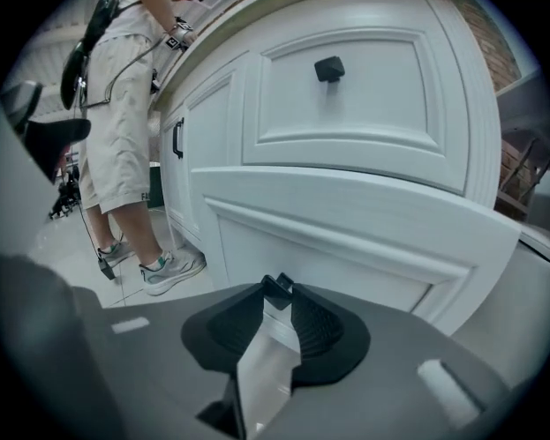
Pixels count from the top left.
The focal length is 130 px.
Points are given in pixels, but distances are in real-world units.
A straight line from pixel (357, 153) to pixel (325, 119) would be 0.05 m long.
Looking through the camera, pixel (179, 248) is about 0.62 m away.
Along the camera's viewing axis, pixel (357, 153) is 0.11 m out.
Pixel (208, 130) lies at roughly 0.23 m from the camera.
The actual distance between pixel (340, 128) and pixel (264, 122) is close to 0.10 m.
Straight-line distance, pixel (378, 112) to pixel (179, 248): 0.85 m.
